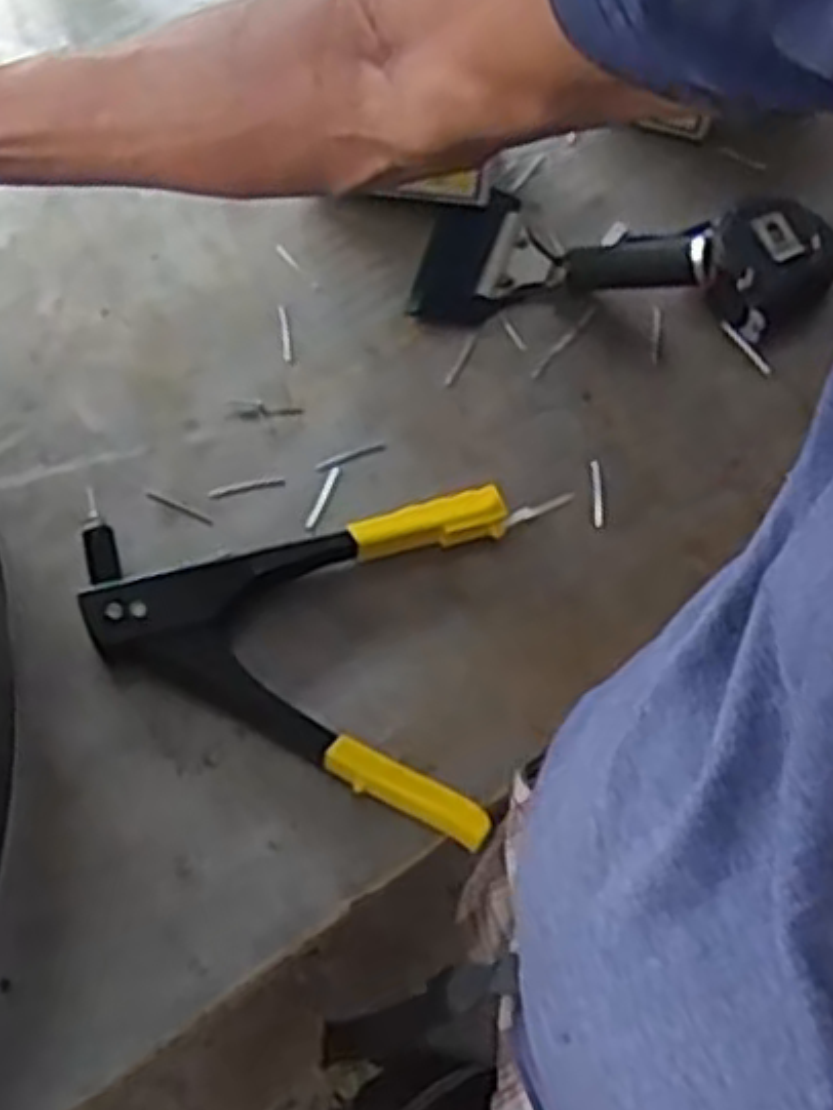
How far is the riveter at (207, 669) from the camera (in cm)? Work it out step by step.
Edge pixels: (83, 528), (513, 528)
Real size ≈ 22.7 cm
Size in pixels = 513 - 83 = 430 px
Focal length ≈ 1260 px
Distance from the camera = focal length · real size / size in pixels = 1260 · 22.7 / 430 = 66.5 cm
